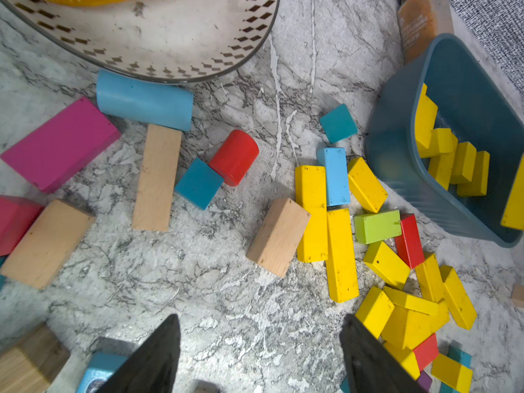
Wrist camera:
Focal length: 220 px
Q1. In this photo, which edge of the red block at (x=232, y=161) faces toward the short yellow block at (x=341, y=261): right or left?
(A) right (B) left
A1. (A) right

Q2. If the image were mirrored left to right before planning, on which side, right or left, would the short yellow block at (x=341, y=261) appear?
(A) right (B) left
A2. (B) left

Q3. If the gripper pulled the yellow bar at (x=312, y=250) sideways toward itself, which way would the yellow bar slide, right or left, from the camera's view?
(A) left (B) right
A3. (A) left

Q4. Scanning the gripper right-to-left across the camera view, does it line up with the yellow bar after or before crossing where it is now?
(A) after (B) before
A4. (B) before

